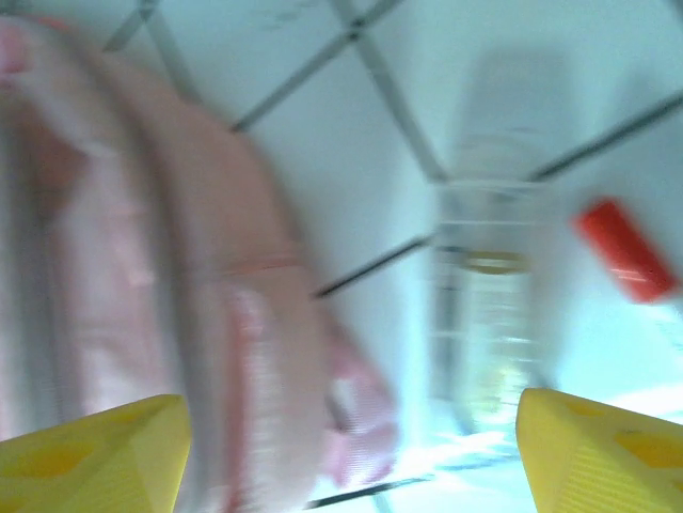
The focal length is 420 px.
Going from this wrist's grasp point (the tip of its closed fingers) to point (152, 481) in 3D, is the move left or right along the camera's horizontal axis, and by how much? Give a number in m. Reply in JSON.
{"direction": "left", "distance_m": 0.037}

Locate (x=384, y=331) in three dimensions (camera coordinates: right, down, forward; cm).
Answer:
(2.1, 3.4, 20.2)

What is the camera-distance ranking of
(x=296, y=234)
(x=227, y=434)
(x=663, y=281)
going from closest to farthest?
(x=663, y=281) → (x=227, y=434) → (x=296, y=234)

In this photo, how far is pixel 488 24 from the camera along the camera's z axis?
169 millimetres

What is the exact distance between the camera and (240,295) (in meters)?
0.175

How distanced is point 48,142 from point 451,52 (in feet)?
0.567

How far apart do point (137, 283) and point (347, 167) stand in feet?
0.347

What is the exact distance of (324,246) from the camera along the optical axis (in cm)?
21.3

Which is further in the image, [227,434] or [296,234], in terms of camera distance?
[296,234]

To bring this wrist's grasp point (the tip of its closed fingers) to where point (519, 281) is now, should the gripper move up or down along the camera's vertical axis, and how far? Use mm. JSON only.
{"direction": "up", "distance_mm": 26}

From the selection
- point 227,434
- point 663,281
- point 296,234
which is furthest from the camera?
point 296,234

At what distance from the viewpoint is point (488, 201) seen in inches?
6.70

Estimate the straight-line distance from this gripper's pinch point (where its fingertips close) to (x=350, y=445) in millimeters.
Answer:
138

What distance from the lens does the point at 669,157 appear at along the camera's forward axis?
147 mm

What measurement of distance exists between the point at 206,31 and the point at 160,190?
0.116 m

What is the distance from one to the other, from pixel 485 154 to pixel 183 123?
0.137m

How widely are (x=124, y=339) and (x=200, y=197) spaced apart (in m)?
0.065

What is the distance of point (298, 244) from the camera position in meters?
0.217

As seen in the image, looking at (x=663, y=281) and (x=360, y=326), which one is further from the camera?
(x=360, y=326)

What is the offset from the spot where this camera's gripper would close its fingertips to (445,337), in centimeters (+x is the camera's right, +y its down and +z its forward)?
(4.1, -0.3, 8.3)

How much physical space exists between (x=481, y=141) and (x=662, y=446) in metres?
0.133

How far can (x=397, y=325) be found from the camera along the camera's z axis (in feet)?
0.651

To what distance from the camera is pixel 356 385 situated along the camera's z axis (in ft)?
0.694

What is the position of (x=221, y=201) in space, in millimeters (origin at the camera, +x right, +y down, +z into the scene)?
(-53, -26, 185)

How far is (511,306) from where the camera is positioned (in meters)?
0.163

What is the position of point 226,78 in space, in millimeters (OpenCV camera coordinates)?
(-63, -100, 229)
